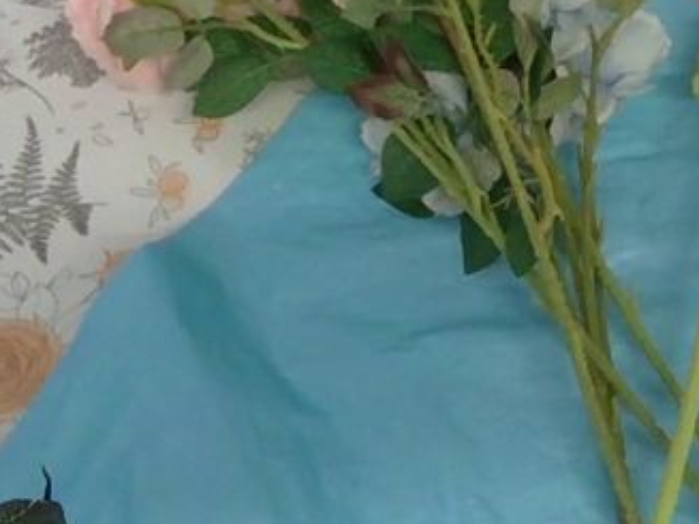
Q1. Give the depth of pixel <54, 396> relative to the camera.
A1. Approximately 13.8 inches.

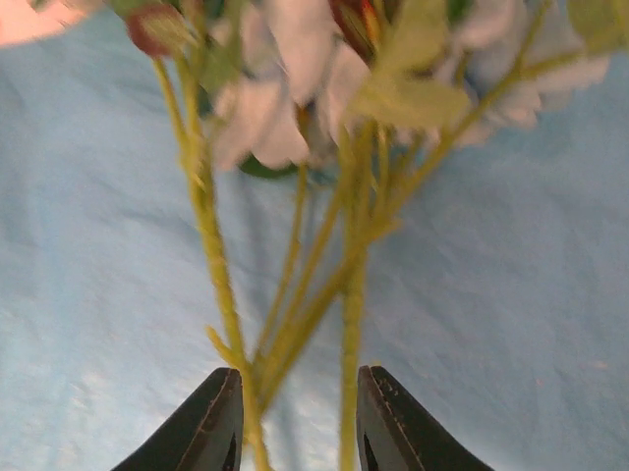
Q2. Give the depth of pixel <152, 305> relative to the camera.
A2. Approximately 6.3 inches.

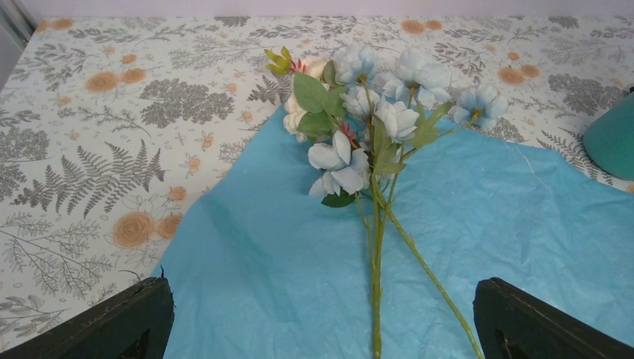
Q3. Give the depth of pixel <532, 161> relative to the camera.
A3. Approximately 15.8 inches.

